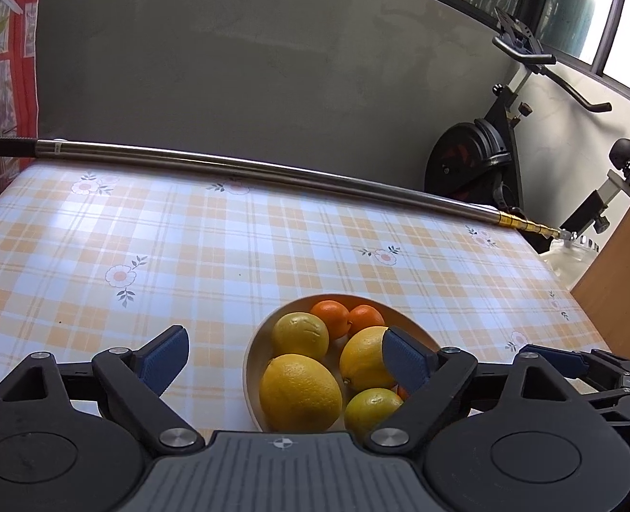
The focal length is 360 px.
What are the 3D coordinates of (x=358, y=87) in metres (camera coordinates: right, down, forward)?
(0.196, -0.714, 1.411)

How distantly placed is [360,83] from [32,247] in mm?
1416

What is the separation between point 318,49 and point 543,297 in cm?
122.9

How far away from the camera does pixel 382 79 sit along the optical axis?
1.40 meters

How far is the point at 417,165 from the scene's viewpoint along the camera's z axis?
1.71 metres

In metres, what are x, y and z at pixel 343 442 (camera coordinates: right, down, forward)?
(0.006, 0.035, 0.061)

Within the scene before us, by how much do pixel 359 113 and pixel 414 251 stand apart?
1.17 metres

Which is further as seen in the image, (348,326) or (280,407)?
(348,326)

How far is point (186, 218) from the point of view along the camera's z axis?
1.351 ft

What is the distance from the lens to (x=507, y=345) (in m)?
0.40

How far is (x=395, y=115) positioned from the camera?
1522 mm

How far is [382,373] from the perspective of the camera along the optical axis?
0.862 ft

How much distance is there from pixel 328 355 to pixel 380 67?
1403mm

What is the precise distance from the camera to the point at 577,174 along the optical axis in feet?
3.61

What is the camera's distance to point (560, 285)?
56.8cm

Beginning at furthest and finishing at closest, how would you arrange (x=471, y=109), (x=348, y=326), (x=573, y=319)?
(x=471, y=109)
(x=573, y=319)
(x=348, y=326)

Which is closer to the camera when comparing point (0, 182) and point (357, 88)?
point (0, 182)

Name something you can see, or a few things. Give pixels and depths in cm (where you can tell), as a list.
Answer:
- exercise bike [488,157]: 121.9 cm
- long metal pole [243,167]: 51.1 cm
- wooden panel [627,258]
